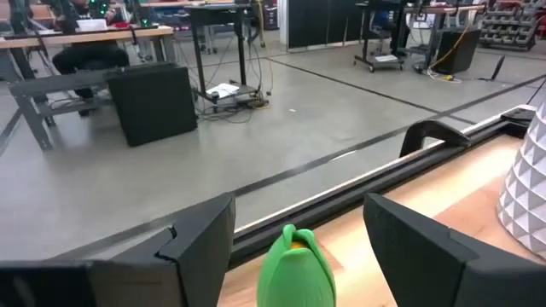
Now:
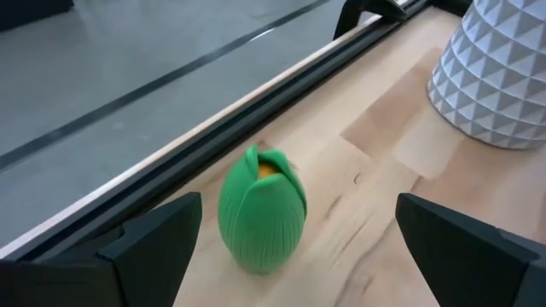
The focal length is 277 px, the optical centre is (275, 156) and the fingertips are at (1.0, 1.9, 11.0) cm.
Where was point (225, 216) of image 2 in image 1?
[261, 288]
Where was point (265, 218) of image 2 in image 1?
[290, 289]
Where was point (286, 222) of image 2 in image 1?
[310, 299]
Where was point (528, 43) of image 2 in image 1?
out of view
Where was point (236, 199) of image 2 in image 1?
[271, 267]
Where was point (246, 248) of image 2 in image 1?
out of view
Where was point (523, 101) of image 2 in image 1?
out of view
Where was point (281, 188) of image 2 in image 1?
[308, 263]
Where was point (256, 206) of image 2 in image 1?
[286, 274]
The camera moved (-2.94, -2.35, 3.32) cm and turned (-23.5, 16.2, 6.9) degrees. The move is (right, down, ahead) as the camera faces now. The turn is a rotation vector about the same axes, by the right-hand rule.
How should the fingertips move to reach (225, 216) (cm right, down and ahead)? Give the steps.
In image 1: (261, 288)
Lens distortion: small
Without the rotation = (261, 288) rotated by (23.5, -16.2, -6.9) degrees = (193, 173)
Shift in y = 173 − 216 = -43 px
Pixels from centre = 173 − 156 = 17 px
Depth = (focal length × move down − pixels from centre × move ahead) / shift = (277 × (-2.35) − 17 × 3.32) / (-43) = (-650.95 − 56.44) / (-43) = -707.39 / (-43) = 16.5 cm
Right of the camera = (x − centre x) × depth / focal length = (225 − 275) × 16.5 / 277 = -3.0 cm
Down from the camera = (y − centre y) × depth / focal length = (216 − 156) × 16.5 / 277 = 3.6 cm
From the fingertips = (right, down, depth) − fingertips = (-3.0, 3.6, 16.5) − (1.0, 1.9, 11.0) = (-4.0, 1.7, 5.5) cm
Is that point where the fingertips would close? no
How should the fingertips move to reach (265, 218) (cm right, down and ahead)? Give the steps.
In image 1: (290, 289)
Lens distortion: small
Without the rotation = (290, 289) rotated by (23.5, -16.2, -6.9) degrees = (220, 169)
Shift in y = 169 − 218 = -49 px
Pixels from centre = 169 − 156 = 13 px
Depth = (focal length × move down − pixels from centre × move ahead) / shift = (277 × (-2.35) − 13 × 3.32) / (-49) = (-650.95 − 43.16) / (-49) = -694.11 / (-49) = 14.2 cm
Right of the camera = (x − centre x) × depth / focal length = (265 − 275) × 14.2 / 277 = -0.5 cm
Down from the camera = (y − centre y) × depth / focal length = (218 − 156) × 14.2 / 277 = 3.2 cm
From the fingertips = (right, down, depth) − fingertips = (-0.5, 3.2, 14.2) − (1.0, 1.9, 11.0) = (-1.5, 1.3, 3.2) cm
Is that point where the fingertips would close? no
